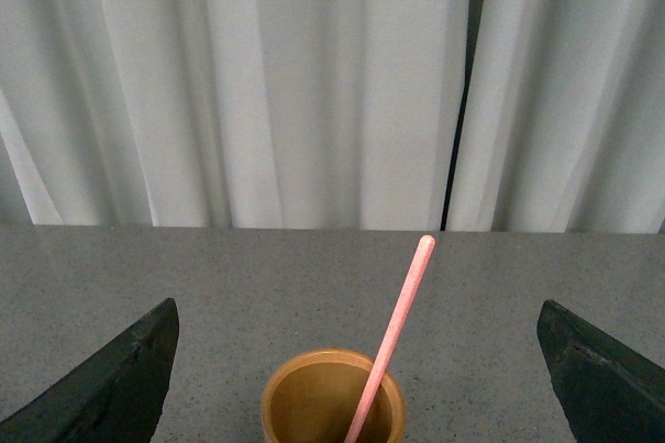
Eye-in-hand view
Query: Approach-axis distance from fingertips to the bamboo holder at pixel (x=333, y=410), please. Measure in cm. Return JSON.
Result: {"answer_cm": 11.7}
